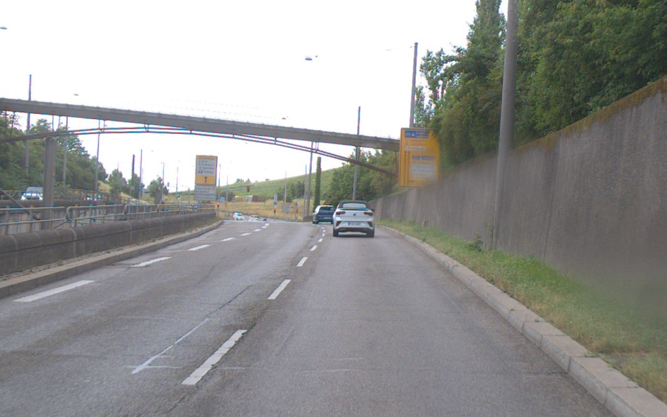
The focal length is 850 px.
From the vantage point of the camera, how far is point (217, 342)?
9025 millimetres

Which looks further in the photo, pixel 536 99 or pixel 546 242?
pixel 536 99

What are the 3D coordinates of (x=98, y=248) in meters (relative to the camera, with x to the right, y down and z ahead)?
(-5.30, 0.87, 19.73)

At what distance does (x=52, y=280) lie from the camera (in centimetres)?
1464

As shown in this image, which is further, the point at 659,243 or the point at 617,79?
the point at 617,79

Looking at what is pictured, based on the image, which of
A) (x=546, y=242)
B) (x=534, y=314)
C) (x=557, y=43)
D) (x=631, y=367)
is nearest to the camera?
(x=631, y=367)

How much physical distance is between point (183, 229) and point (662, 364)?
91.4ft

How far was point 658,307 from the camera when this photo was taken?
8.61 metres

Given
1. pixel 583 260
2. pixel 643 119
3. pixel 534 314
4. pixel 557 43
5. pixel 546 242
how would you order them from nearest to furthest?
1. pixel 534 314
2. pixel 643 119
3. pixel 583 260
4. pixel 546 242
5. pixel 557 43

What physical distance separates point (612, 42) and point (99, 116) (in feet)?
189

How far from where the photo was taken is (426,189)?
44074 mm

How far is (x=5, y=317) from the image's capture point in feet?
35.5

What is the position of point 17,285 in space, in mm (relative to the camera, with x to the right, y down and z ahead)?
(-4686, 1090, 13013)

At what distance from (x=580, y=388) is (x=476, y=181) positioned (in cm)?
2026

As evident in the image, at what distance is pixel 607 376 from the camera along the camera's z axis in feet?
22.1

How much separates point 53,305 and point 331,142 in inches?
2389

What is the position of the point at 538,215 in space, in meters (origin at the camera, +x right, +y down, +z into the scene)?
(4.13, 0.15, 16.82)

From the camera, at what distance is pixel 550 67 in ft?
72.3

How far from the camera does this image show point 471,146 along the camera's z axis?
35.9 meters

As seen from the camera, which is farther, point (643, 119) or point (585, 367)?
point (643, 119)

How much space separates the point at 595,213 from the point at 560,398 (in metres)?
6.59

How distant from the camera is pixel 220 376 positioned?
24.3 feet

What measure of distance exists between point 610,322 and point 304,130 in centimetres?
6044
